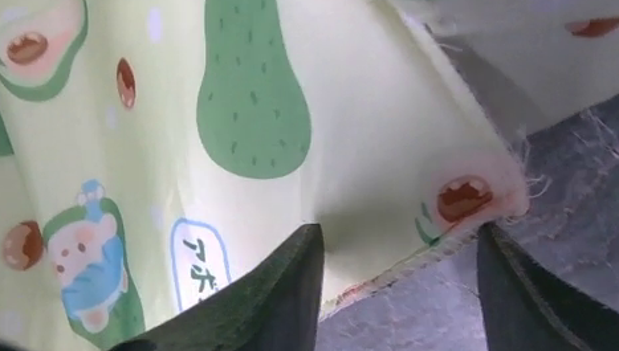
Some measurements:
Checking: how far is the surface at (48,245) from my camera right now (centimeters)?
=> Roughly 22.6 cm.
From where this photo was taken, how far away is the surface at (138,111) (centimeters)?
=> Roughly 18.9 cm.
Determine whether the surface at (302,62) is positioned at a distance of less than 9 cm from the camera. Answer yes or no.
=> No.
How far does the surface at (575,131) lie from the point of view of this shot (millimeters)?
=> Roughly 155 mm.
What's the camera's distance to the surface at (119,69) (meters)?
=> Roughly 0.194 m.
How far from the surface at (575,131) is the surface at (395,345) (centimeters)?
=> Roughly 9.5 cm.
